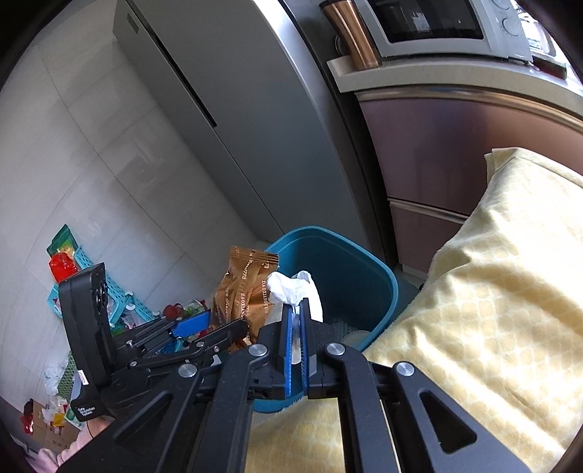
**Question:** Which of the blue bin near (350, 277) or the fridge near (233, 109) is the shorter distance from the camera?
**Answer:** the blue bin

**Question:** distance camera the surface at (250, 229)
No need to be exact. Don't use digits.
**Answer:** fifty-seven inches

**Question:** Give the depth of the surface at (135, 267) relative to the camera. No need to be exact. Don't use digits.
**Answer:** forty-two inches

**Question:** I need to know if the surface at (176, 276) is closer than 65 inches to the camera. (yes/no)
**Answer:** yes

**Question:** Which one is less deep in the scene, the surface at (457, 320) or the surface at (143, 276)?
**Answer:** the surface at (457, 320)

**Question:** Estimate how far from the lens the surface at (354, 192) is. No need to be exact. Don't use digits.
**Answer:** twenty-two inches

